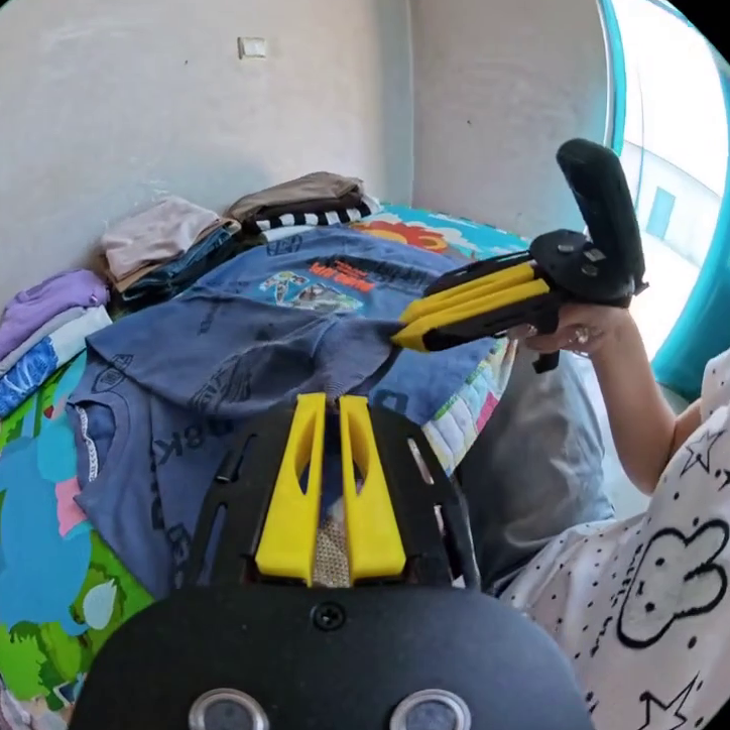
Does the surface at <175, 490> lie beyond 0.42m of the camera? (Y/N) N
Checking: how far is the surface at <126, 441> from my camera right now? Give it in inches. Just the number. 12.1
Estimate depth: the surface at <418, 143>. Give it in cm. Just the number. 160.7
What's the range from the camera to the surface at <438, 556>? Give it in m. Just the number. 0.059
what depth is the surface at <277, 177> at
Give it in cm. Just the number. 109.1
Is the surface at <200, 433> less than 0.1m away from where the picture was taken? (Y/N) N
